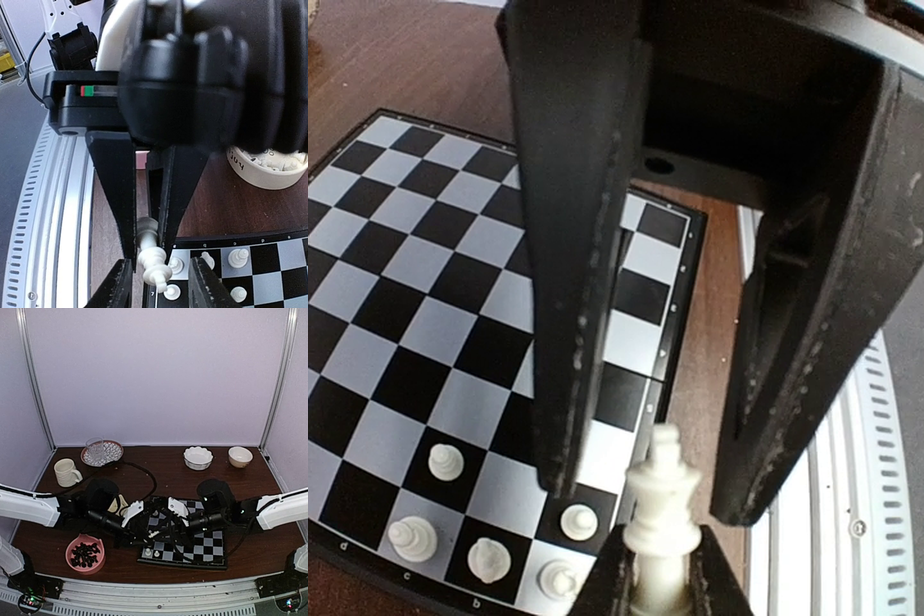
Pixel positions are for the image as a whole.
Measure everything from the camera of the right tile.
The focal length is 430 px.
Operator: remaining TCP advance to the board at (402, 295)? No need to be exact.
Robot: 12 centimetres
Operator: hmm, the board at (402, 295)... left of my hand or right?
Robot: Left
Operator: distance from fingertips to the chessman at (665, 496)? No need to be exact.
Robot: 4 centimetres
